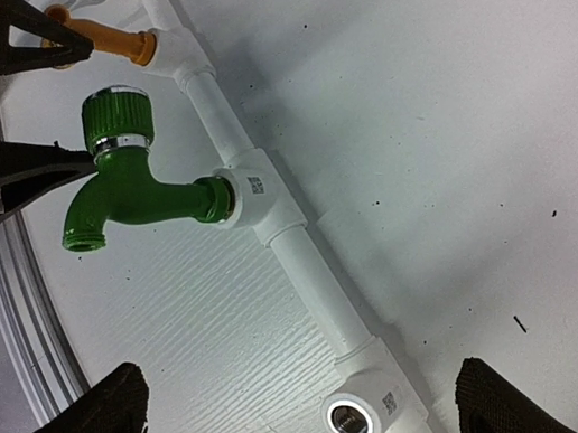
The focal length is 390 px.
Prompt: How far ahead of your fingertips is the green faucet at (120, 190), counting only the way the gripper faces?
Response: around 0.090 m

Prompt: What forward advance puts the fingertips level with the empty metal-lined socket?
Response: around 0.047 m

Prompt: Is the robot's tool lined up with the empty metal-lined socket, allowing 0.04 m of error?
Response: no

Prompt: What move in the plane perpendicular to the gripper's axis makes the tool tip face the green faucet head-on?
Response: 0.088 m left and 0.013 m up

